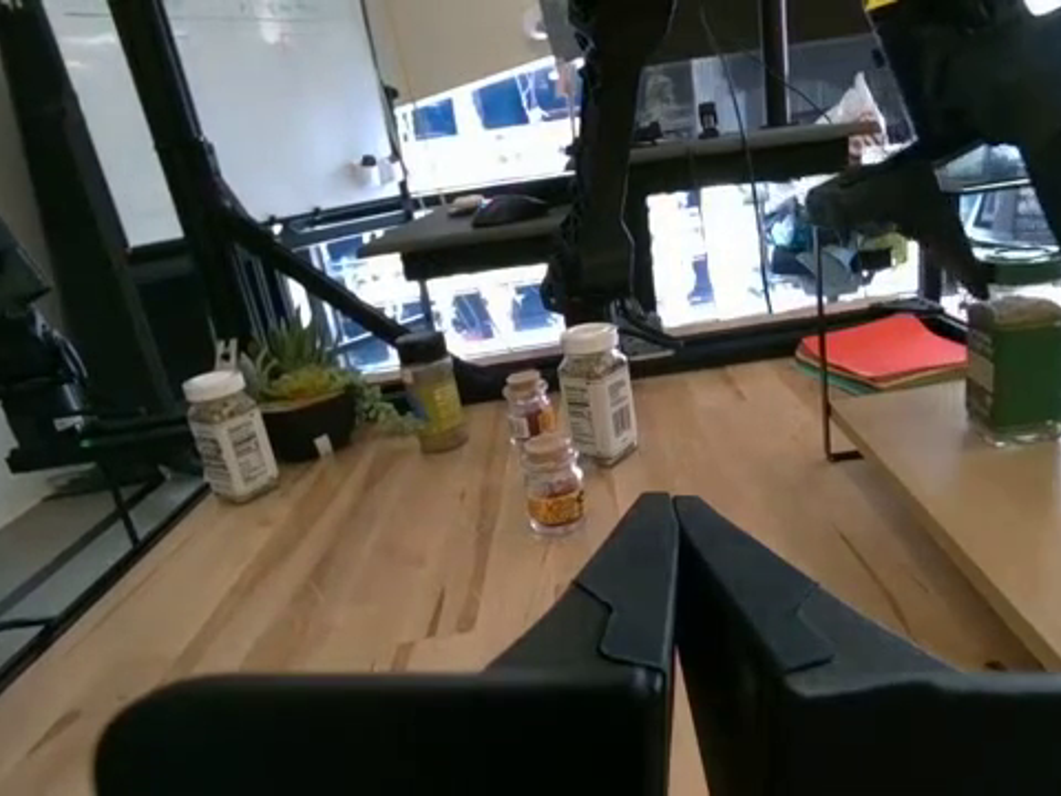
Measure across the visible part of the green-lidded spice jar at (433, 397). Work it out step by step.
Physical size ≈ 10.9 cm
Endpoints: (419, 332), (445, 448)
Size in pixels = √((445 − 419)² + (448 − 332)²) = 119 px
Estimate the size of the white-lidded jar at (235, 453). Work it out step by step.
Physical size ≈ 11.0 cm
Endpoints: (211, 372), (249, 499)
Size in pixels = √((249 − 211)² + (499 − 372)²) = 133 px
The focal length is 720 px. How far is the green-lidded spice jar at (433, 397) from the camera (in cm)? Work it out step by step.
Distance = focal length × physical size / size in pixels = 720 × 10.9 / 119 = 65.9 cm
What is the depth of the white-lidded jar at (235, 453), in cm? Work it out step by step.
Distance = focal length × physical size / size in pixels = 720 × 11.0 / 133 = 59.5 cm
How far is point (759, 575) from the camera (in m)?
0.077
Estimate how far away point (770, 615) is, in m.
0.068
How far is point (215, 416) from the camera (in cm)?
58.1
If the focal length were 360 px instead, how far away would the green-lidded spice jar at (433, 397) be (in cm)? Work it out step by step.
Distance = focal length × physical size / size in pixels = 360 × 10.9 / 119 = 33.0 cm
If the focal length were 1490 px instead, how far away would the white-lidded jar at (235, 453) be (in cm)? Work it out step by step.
Distance = focal length × physical size / size in pixels = 1490 × 11.0 / 133 = 123.2 cm
